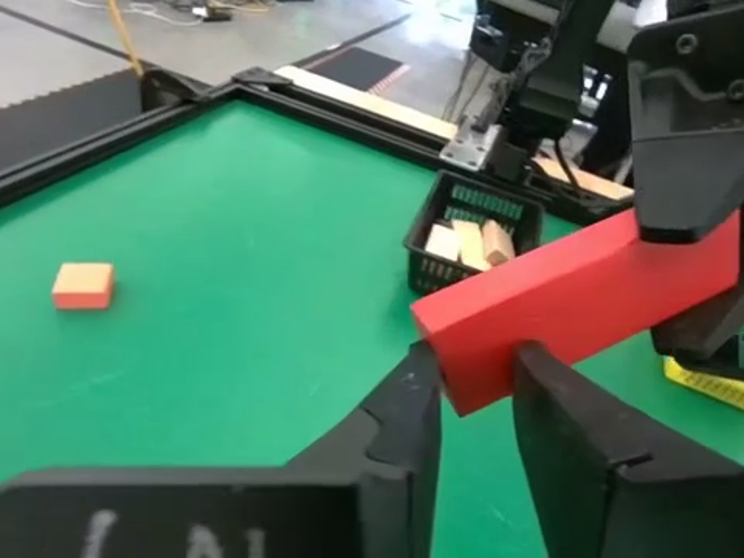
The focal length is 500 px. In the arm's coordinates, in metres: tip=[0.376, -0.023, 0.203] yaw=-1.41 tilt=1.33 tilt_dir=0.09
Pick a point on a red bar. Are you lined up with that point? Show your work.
Red bar: at (602, 284)
Where the gripper would land, going straight down: (472, 371)
Offset right in the image ≈ 0.021 m
Offset up in the image ≈ 0.007 m
Image right, in the arm's axes = (cos(yaw), sin(yaw)) = (cos(-1.41), sin(-1.41)) = (0.160, -0.987)
Image up, in the arm's axes = (-sin(yaw), cos(yaw)) = (0.987, 0.160)
Move = offset right × image right + offset up × image up = 0.021 × (0.160, -0.987) + 0.007 × (0.987, 0.160) = (0.010, -0.020) m
New position = tip + move = (0.376, -0.023) + (0.010, -0.020) = (0.386, -0.043) m
Length of the move = √(0.010² + (-0.020)²) = 0.022 m
Lined up (within 0.02 m)? 0.022 ≥ 0.02, so no
